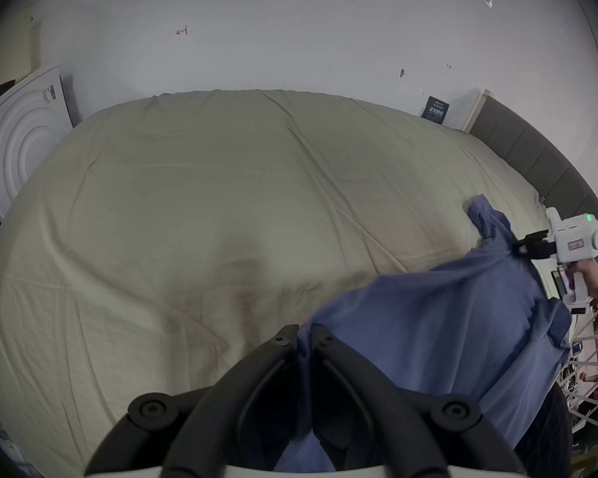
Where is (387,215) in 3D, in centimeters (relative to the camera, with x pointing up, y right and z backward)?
(3.5, 12.9, -28.3)

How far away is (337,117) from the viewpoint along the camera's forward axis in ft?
1.681

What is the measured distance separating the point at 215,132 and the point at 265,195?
0.230 m

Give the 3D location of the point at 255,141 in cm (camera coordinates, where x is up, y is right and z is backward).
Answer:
(18.4, -8.4, -36.0)

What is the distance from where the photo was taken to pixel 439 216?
0.306 meters

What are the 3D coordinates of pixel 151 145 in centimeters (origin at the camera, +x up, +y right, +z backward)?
(18.5, -29.9, -32.3)

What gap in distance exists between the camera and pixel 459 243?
0.274 metres

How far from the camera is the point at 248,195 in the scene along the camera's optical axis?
0.267 m

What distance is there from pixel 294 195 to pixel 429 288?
0.666ft

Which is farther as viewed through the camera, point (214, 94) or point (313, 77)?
point (313, 77)

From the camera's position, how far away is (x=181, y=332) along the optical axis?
15.6cm

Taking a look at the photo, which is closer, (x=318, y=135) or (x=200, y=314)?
(x=200, y=314)

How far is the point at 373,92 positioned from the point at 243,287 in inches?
40.83

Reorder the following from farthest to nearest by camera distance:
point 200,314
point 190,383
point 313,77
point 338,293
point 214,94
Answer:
point 313,77, point 214,94, point 338,293, point 200,314, point 190,383

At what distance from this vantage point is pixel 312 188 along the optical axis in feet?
0.963

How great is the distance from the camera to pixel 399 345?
0.155 metres

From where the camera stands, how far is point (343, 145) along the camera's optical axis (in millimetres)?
396

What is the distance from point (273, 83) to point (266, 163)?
2.195 feet

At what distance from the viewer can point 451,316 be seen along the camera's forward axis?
166mm

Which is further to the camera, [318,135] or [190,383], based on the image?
[318,135]

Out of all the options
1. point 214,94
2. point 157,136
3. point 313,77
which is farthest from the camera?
point 313,77

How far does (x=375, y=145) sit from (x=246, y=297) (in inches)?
16.93

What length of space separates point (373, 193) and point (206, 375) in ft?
1.042
